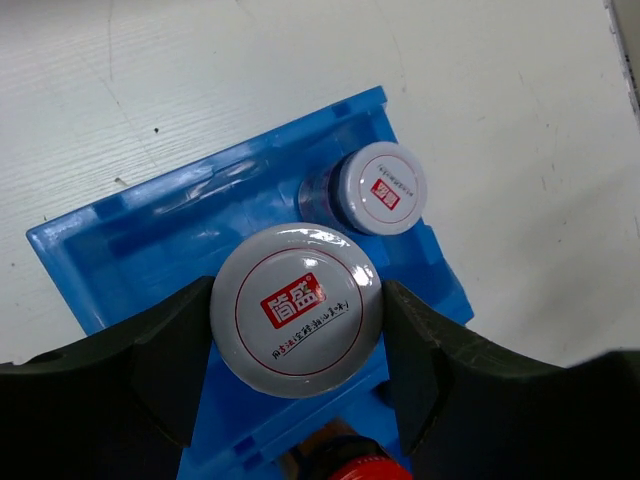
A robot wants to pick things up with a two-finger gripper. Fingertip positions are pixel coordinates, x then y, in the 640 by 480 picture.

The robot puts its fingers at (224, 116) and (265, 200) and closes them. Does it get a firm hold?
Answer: Yes

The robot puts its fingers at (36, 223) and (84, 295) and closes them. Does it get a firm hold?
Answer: No

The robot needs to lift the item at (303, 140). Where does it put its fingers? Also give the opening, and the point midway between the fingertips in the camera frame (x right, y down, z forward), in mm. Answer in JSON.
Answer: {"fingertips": [[211, 140], [239, 194]], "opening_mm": 35, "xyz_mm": [-51, -45, 232]}

